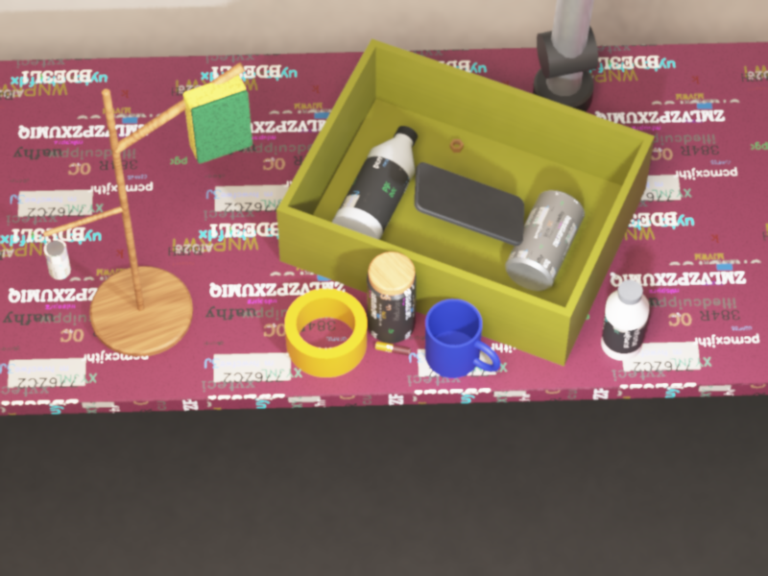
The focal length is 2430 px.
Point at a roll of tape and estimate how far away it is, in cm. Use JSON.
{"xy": [325, 308], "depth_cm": 312.7}
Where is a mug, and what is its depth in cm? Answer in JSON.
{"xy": [456, 340], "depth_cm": 312.3}
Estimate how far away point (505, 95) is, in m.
3.197
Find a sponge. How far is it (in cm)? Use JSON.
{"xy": [218, 119], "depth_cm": 282.0}
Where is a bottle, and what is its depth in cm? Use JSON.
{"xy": [625, 322], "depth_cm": 303.6}
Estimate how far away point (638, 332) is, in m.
3.062
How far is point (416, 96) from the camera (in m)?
3.283
